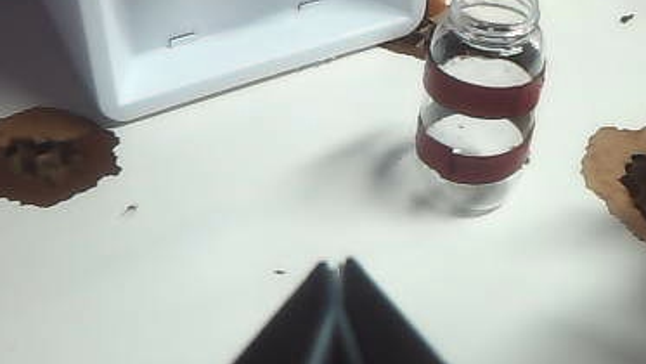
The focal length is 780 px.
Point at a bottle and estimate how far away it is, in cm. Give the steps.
Position in the image: (485, 61)
Opposite edges: (424, 85), (535, 107)
Size in the image = sqrt((535 - 424)^2 + (107 - 85)^2) = 113 px
Actual size ≈ 6.0 cm
Depth = focal length * actual size / size in the image = 780 * 6.0 / 113 = 41.4 cm
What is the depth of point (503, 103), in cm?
40.8
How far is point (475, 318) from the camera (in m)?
0.409
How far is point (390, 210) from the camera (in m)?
0.467
